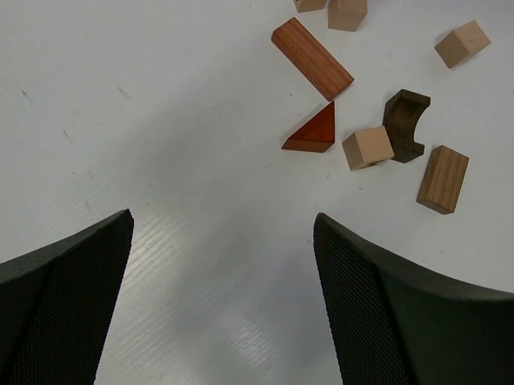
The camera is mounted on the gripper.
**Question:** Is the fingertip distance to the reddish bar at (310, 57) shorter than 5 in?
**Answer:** No

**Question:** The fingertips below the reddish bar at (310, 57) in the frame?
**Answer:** Yes

